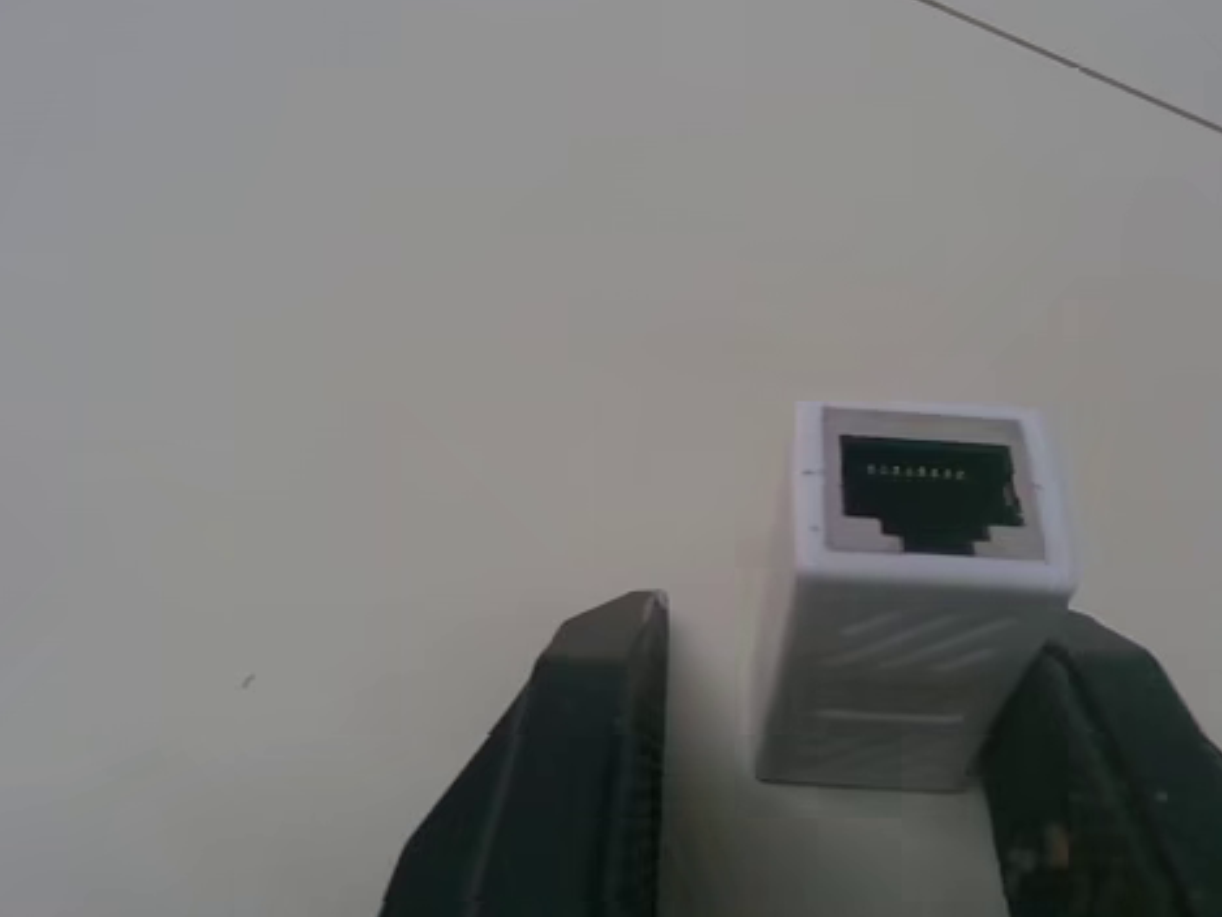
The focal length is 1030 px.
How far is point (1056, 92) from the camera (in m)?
0.172
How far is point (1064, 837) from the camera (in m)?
0.076
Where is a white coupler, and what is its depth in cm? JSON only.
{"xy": [926, 587], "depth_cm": 7.2}
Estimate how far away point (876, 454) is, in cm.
8.4
